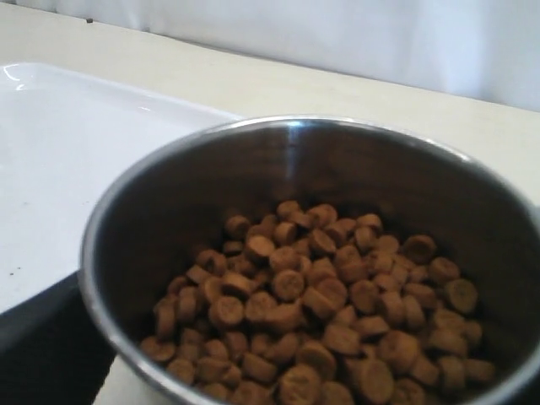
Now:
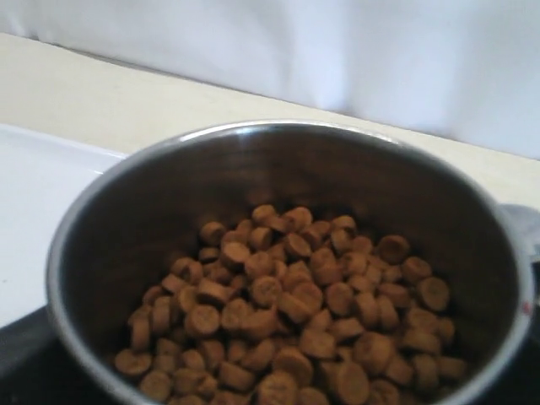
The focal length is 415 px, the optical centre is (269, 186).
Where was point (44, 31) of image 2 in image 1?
[155, 23]
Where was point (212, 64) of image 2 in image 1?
[318, 46]
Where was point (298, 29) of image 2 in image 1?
out of view
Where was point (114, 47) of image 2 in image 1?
[219, 36]
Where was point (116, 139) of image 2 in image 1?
[199, 101]
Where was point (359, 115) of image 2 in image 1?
[502, 101]
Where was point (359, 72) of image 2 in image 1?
[506, 40]
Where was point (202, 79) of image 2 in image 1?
[305, 66]
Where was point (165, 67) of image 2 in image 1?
[268, 54]
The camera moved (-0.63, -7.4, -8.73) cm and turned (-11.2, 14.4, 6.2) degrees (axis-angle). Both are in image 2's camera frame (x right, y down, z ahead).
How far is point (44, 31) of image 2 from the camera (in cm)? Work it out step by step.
In image 1: (155, 23)
Lens distortion: small
With the camera's turn undone = (155, 23) rotated by (11.2, -14.4, -6.2) degrees = (-17, -85)
Shift in y = -85 - 31 = -116 px
Pixels from centre = -85 - 186 = -271 px
Depth = (focal length · move down - pixels from centre · move ahead) / shift = (415 · (-7.4) - (-271) · (-8.73)) / (-116) = (-3071 - 2365.83) / (-116) = -5436.83 / (-116) = 46.9 cm
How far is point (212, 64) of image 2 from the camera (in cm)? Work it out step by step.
In image 1: (318, 46)
Lens distortion: small
With the camera's turn undone = (318, 46) rotated by (11.2, -14.4, -6.2) degrees = (191, -53)
Shift in y = -53 - 64 = -117 px
Pixels from centre = -53 - 186 = -239 px
Depth = (focal length · move down - pixels from centre · move ahead) / shift = (415 · (-7.4) - (-239) · (-8.73)) / (-117) = (-3071 - 2086.47) / (-117) = -5157.47 / (-117) = 44.1 cm
